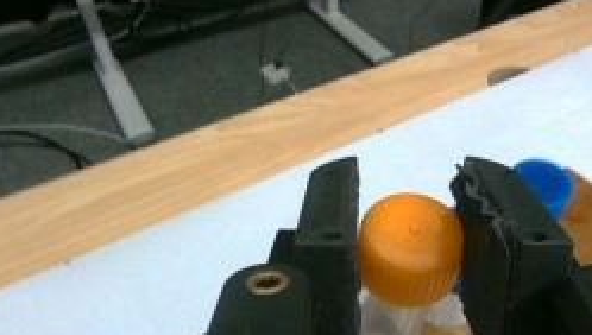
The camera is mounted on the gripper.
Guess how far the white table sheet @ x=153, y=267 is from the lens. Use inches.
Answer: 10.9 in
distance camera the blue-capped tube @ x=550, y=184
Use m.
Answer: 0.126 m
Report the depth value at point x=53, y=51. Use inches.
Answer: 69.1 in
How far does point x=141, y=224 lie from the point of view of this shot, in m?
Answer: 0.325 m
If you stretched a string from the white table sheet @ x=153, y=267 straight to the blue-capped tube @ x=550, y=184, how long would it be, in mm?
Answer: 209 mm
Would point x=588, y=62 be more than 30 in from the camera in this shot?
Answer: no
